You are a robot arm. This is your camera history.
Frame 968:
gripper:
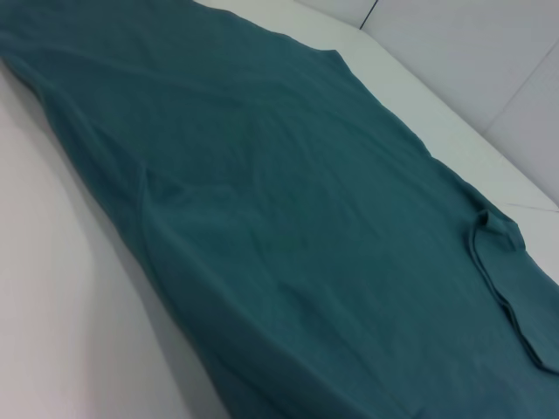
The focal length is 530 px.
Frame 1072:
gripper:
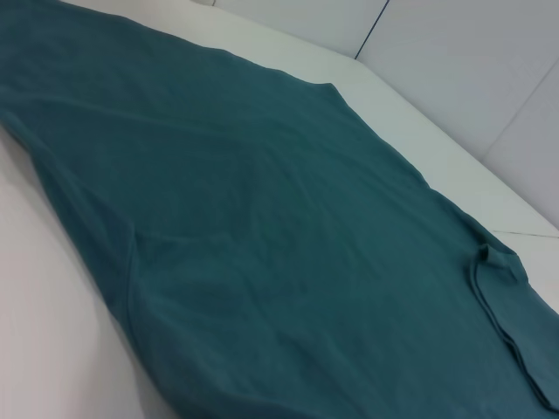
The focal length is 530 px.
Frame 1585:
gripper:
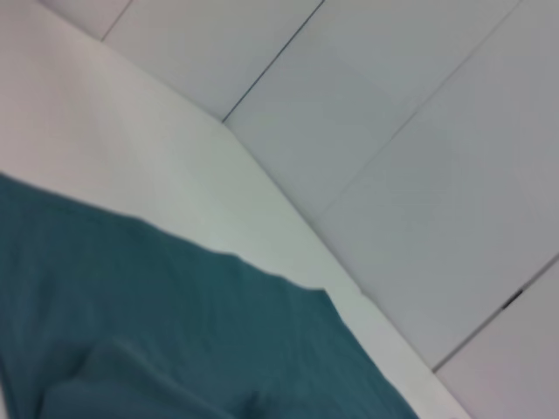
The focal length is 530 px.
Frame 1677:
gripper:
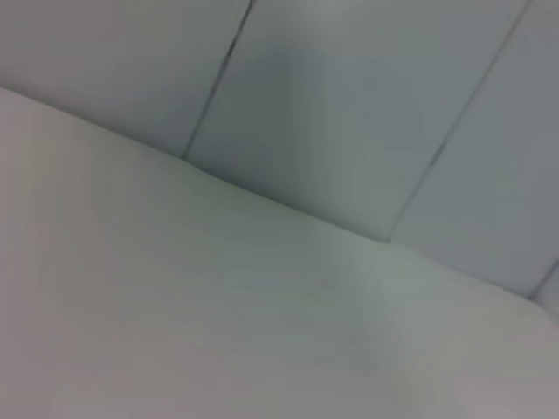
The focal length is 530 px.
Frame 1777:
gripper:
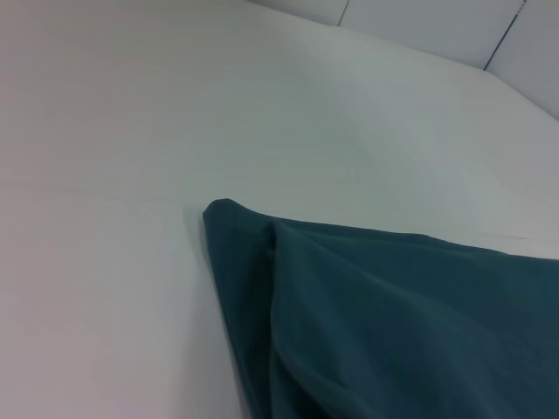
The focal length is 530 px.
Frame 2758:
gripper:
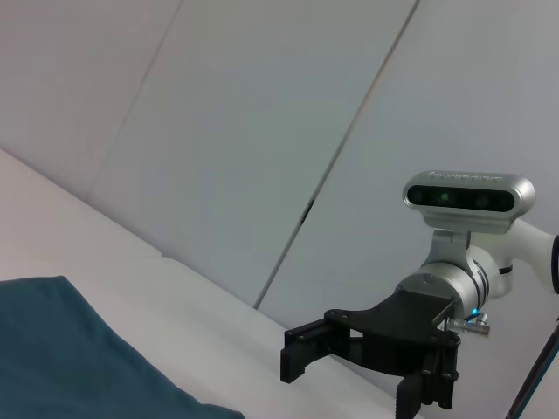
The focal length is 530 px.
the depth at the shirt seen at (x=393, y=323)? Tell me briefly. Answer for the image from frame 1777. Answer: Approximately 32.0 centimetres.
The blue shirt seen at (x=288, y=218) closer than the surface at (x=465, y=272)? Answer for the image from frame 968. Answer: yes
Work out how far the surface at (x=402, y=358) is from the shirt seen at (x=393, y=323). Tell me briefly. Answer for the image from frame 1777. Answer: Roughly 2.6 centimetres in a straight line.
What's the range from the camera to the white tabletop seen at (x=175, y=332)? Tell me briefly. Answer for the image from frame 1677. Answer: About 42.4 centimetres.
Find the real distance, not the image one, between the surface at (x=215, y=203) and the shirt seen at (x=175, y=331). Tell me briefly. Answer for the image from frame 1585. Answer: Estimated: 36.4 centimetres.
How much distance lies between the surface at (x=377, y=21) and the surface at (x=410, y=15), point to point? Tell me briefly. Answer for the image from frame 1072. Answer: It comes to 7.9 centimetres.
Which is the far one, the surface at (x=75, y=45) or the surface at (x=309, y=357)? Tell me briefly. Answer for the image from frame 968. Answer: The more distant is the surface at (x=75, y=45).
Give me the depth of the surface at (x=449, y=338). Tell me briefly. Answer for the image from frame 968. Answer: 37.9 centimetres or so.
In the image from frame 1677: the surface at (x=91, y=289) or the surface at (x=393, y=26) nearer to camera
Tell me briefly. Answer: The surface at (x=91, y=289) is closer to the camera.
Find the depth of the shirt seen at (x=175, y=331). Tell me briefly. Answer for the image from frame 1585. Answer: The depth is 40.7 centimetres.
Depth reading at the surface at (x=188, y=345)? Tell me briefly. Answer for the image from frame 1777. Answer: Approximately 25.6 centimetres.
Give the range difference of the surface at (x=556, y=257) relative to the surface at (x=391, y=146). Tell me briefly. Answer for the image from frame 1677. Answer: Just about 17.2 centimetres.
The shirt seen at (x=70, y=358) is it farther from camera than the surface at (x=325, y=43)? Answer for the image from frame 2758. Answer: no
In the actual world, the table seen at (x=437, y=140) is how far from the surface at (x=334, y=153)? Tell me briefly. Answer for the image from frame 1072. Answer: About 38.4 centimetres.
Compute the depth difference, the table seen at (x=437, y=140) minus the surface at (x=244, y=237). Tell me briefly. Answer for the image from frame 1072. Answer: by 54.6 centimetres
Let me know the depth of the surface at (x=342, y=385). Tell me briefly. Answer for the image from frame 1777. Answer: Estimated at 26.2 centimetres.
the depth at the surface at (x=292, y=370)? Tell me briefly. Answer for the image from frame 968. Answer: It's about 27.0 centimetres away.
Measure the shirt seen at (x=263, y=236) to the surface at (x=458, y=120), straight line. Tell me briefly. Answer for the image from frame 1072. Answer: Around 72.3 centimetres, point to point.
